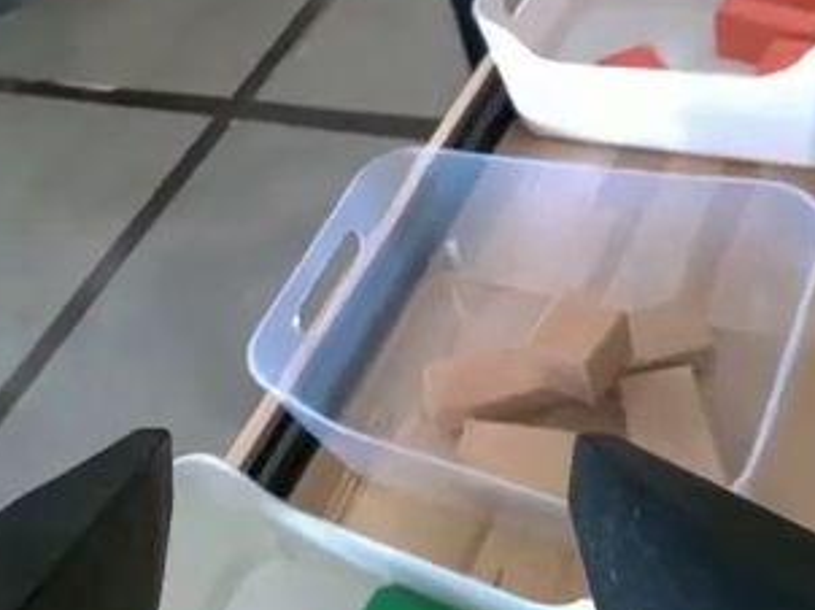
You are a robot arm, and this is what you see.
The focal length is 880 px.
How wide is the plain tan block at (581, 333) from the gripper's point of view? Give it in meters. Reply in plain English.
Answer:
About 0.040 metres.
